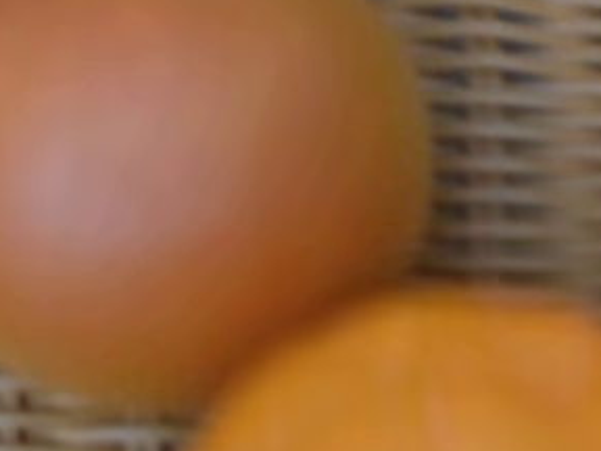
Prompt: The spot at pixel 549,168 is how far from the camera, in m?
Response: The depth is 0.194 m.

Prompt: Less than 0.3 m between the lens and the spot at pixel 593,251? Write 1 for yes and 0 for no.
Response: 1

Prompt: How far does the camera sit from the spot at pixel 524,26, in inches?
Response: The depth is 7.7 in.

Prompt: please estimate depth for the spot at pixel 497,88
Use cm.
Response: Its depth is about 19.4 cm.

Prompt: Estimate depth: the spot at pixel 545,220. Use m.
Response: Somewhere near 0.192 m.

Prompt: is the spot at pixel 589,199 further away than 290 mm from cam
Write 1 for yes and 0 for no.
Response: 0

